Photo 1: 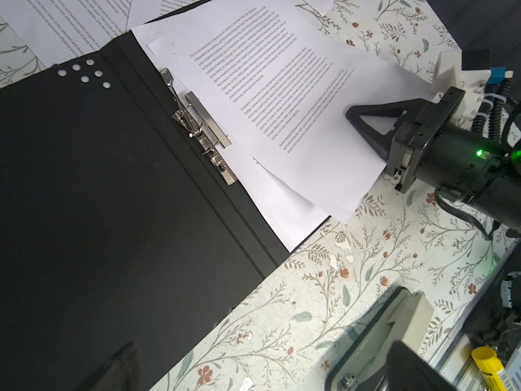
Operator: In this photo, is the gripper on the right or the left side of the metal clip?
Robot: right
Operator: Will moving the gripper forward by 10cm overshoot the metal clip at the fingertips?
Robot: no
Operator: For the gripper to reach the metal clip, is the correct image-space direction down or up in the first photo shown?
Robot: up
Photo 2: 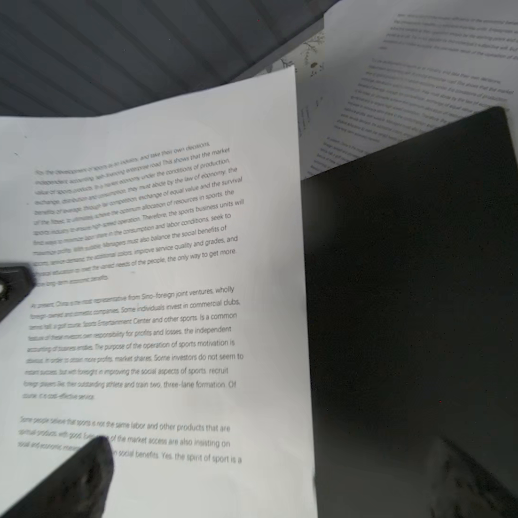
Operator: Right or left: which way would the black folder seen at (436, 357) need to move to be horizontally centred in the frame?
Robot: left
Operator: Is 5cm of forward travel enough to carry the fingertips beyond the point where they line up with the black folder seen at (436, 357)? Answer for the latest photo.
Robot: no
